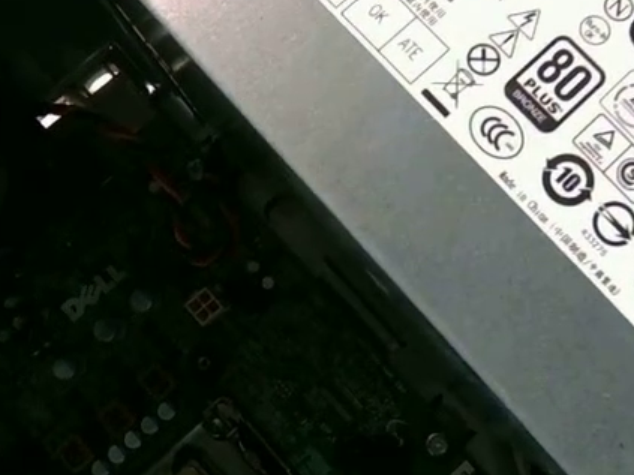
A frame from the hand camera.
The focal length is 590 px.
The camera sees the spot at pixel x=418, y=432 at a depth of 216 mm.
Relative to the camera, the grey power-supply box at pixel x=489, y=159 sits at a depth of 79 mm.
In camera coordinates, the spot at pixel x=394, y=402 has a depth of 217 mm.
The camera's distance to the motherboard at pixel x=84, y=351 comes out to 221 mm.
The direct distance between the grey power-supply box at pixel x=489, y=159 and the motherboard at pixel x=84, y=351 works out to 186 mm.
